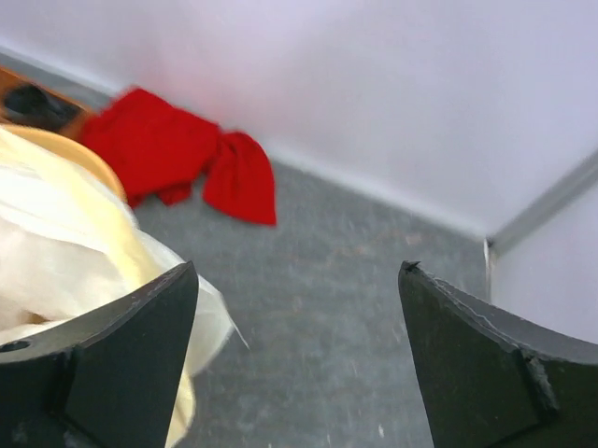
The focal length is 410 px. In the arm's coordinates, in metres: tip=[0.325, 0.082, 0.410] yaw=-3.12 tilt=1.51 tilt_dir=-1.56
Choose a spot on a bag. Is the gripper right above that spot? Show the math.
Bag: pixel (1, 233)
Spot straight below the gripper: (219, 433)
Offset right in the picture ~ -0.164 m
Offset up in the picture ~ 0.067 m
Picture right, in the arm's axes = (cos(yaw), sin(yaw)) = (cos(-3.12), sin(-3.12)) = (-1.000, -0.022)
Picture up, in the arm's axes = (-sin(yaw), cos(yaw)) = (0.022, -1.000)
Move = offset right * picture right + offset up * picture up = -0.164 * (-1.000, -0.022) + 0.067 * (0.022, -1.000) = (0.165, -0.063) m
New position = tip + move = (0.325, 0.082) + (0.165, -0.063) = (0.490, 0.019) m
Length of the move = sqrt(0.165**2 + (-0.063)**2) = 0.177 m
Lined up (within 0.02 m)? 0.177 >= 0.02, so no
